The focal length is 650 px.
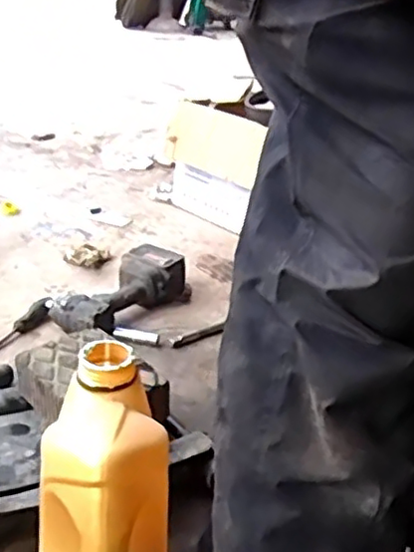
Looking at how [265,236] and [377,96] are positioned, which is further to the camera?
[265,236]

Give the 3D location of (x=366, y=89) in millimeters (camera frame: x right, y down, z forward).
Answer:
(83, -97, 342)

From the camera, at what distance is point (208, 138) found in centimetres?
149.3

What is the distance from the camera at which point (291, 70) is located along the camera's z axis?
1.186 feet

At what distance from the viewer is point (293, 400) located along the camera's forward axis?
15.06 inches

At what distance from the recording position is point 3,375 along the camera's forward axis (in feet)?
3.163

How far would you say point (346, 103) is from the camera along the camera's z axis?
1.142ft

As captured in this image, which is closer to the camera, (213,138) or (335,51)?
(335,51)

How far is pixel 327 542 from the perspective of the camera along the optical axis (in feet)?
1.281

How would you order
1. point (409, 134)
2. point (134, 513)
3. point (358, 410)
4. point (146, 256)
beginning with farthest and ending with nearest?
point (146, 256) > point (134, 513) > point (358, 410) > point (409, 134)

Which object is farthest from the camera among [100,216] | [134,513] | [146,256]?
[100,216]

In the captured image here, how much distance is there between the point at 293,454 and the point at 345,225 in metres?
0.138

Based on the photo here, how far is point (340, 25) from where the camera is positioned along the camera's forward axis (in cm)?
34.1

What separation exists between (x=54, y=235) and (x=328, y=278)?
1207 mm

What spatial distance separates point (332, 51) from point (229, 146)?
3.809ft

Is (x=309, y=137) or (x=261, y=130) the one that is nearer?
(x=309, y=137)

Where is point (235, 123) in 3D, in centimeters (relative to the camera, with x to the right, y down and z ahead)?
(6.4, -34.4, 148.0)

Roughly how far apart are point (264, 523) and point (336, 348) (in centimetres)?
12.4

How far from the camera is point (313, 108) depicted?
1.223 ft

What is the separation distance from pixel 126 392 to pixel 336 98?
303 mm

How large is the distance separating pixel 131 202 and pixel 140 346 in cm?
71.0

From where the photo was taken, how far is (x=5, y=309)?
1178 mm

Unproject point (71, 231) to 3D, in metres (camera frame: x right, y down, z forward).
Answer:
(-0.315, -0.102, 1.521)
